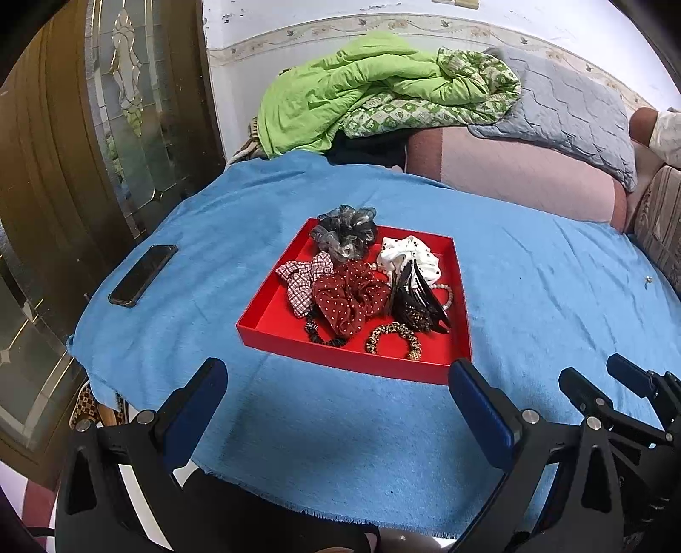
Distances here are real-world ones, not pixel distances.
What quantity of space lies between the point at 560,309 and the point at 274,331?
1.347ft

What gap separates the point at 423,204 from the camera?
53.2 cm

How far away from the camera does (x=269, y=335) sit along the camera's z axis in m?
0.245

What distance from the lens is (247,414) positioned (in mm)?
216

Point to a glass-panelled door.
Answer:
(118, 128)

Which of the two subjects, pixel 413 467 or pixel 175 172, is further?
pixel 175 172

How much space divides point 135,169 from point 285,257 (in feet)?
2.689

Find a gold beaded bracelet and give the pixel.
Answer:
(393,340)

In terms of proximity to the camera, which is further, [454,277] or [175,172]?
[175,172]

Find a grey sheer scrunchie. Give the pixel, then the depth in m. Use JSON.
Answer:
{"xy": [346, 231], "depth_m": 0.370}

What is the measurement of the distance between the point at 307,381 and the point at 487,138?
73.2 centimetres

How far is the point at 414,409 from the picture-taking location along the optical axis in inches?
8.54

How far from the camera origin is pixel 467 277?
35.5cm

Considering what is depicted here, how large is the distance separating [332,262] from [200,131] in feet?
3.383

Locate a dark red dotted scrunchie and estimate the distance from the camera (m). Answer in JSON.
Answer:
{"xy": [348, 300], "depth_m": 0.268}

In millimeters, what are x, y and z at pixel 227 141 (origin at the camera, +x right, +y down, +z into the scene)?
(-528, -676, 1021)

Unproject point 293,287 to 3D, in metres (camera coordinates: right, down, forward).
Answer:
(-0.052, 0.003, 0.294)

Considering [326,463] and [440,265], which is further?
[440,265]

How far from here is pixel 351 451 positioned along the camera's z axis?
7.59 inches

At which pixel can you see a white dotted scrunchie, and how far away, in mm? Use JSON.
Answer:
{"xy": [410, 257], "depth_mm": 315}

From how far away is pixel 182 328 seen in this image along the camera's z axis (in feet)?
0.955

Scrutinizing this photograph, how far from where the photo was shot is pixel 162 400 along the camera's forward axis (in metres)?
0.221

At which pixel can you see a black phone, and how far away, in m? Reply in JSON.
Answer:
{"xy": [142, 275], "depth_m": 0.367}
